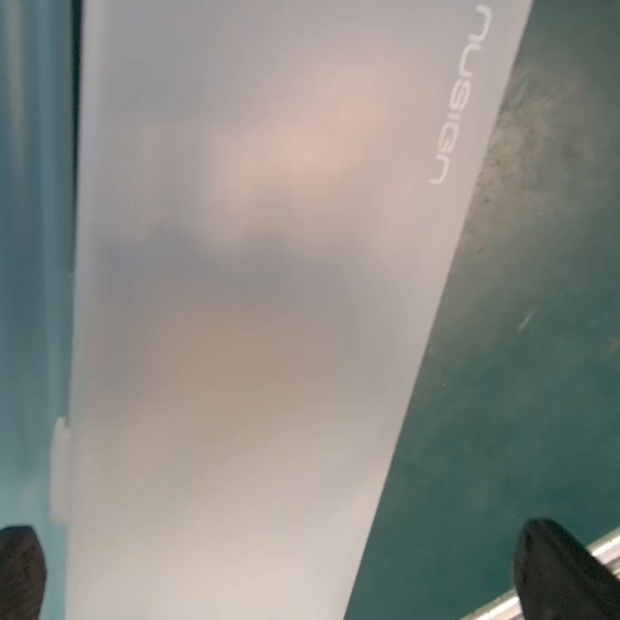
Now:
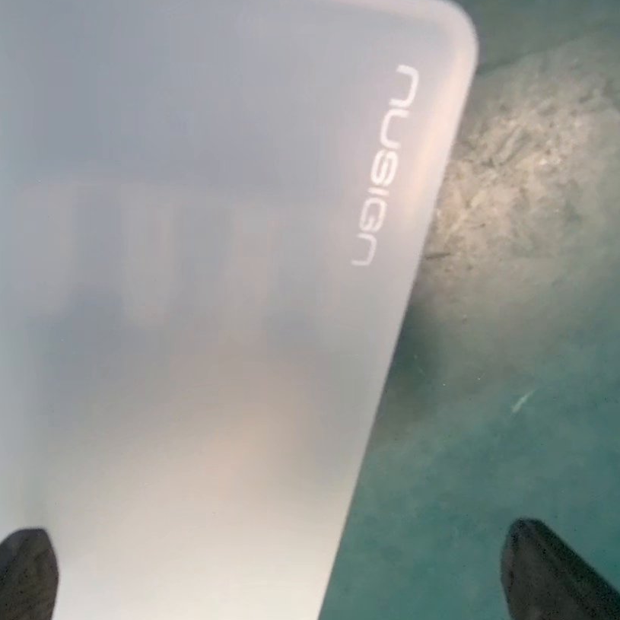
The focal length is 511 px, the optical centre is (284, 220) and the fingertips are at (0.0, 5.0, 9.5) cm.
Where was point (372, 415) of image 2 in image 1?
[424, 346]
